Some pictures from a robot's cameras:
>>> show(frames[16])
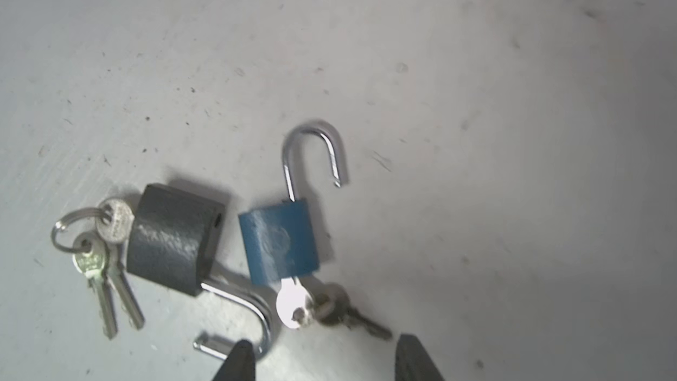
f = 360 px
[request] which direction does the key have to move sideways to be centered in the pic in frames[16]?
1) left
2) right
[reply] 2
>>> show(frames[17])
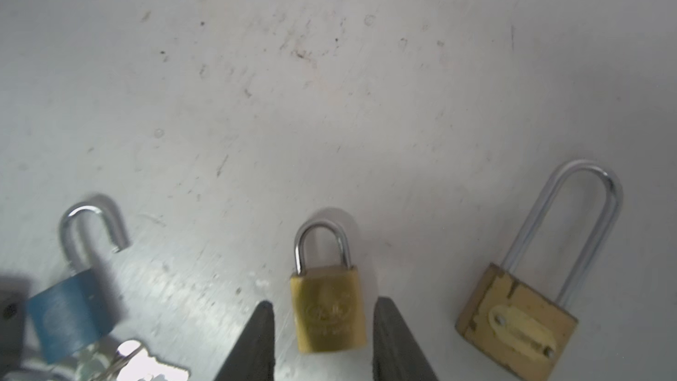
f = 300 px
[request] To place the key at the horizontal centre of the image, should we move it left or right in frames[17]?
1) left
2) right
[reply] 2
